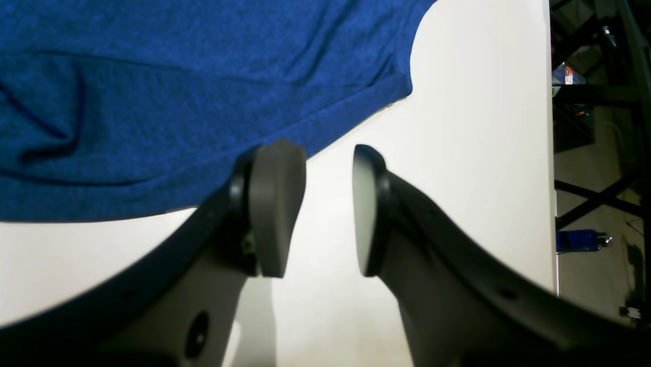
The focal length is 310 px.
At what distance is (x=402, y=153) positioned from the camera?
248mm

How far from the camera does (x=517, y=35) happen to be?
1.318ft

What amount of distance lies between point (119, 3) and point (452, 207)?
0.27 m

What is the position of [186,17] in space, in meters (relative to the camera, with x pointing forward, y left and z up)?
(0.185, 0.082, 0.098)

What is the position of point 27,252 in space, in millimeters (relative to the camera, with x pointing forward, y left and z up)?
(135, 126, -29)

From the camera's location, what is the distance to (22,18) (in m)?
0.14

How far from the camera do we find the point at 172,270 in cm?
6.2

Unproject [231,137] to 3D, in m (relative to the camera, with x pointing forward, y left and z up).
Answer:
(0.185, 0.055, 0.027)

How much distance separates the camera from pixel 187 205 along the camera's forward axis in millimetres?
171

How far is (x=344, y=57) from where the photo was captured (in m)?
0.24

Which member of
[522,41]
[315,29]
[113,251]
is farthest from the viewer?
[522,41]

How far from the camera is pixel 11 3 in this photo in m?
0.14

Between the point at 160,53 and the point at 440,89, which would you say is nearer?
the point at 160,53

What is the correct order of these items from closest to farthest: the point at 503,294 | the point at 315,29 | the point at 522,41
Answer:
the point at 503,294
the point at 315,29
the point at 522,41

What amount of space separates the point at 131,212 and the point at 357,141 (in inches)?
5.74

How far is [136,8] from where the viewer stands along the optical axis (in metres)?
0.17

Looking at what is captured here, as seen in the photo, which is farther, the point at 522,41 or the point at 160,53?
the point at 522,41

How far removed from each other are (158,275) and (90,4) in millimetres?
172

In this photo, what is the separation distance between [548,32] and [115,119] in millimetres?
572

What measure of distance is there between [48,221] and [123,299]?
122 mm

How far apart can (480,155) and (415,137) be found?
8.9 centimetres

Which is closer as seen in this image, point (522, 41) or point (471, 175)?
point (471, 175)

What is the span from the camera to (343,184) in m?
0.22
